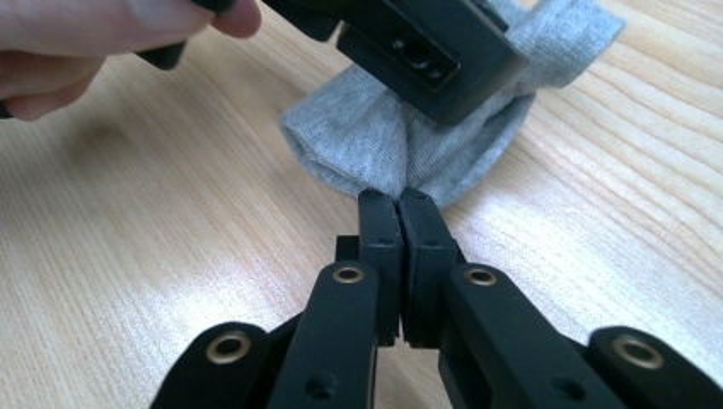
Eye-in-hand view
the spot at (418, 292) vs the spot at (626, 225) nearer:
the spot at (418, 292)
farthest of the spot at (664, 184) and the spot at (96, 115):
the spot at (96, 115)
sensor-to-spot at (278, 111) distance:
5.6 inches
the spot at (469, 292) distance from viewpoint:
2.5 inches
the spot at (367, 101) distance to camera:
4.0 inches
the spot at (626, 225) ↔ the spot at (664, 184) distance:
0.8 inches
